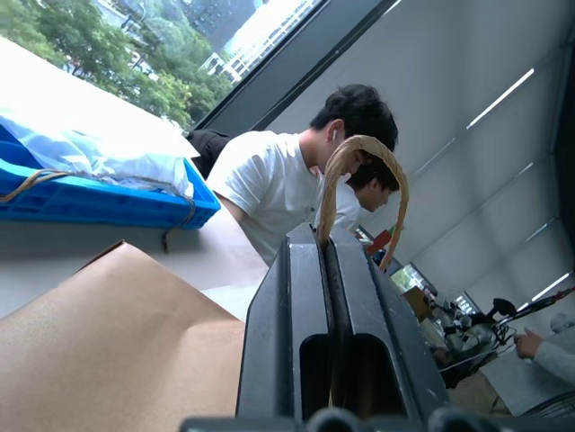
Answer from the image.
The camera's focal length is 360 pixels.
point (192, 340) z-depth: 24.3 centimetres
3D dist point (300, 85) to point (154, 184): 94.6 centimetres
greater camera distance (point (154, 184), point (99, 171)): point (154, 184)
